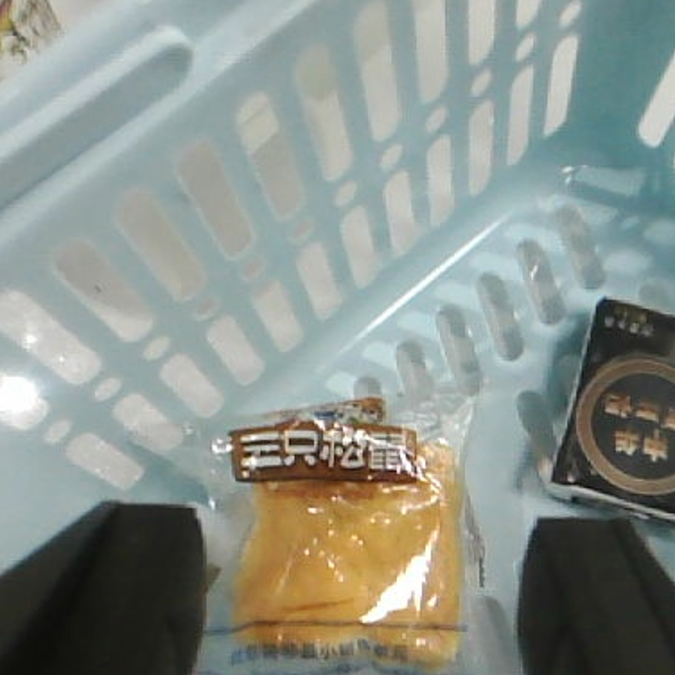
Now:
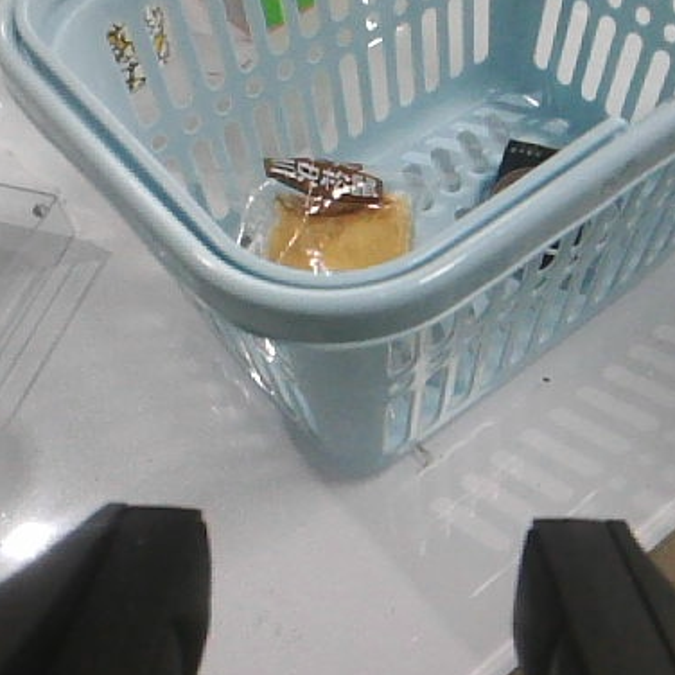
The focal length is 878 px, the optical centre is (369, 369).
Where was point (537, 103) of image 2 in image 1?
[636, 188]
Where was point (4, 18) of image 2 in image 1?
out of view
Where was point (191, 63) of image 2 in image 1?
[89, 334]
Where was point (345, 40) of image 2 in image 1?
[348, 195]
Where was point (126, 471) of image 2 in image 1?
out of view
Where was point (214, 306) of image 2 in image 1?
out of view
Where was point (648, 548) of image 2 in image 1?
out of view
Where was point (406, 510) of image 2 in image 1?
out of view
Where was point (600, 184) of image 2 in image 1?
out of view
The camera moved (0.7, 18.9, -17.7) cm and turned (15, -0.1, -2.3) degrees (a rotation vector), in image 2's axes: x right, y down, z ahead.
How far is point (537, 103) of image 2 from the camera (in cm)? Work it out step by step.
Same point in image 1: (636, 188)
Lens distortion: small
Without the rotation = (636, 188) rotated by (-15, 0.1, 2.3) degrees = (635, 431)
Shift in y = 431 - 103 = 328 px
Pixels from centre = 431 - 369 = 62 px
Depth = (focal length * move down - pixels from centre * move ahead) / shift = (878 * 18.9 - 62 * (-17.7)) / 328 = (16594.2 - (-1097.4)) / 328 = 17691.6 / 328 = 53.9 cm
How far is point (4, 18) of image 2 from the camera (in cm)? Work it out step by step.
Same point in image 1: out of view, so can't triangulate
Depth: about 32.6 cm
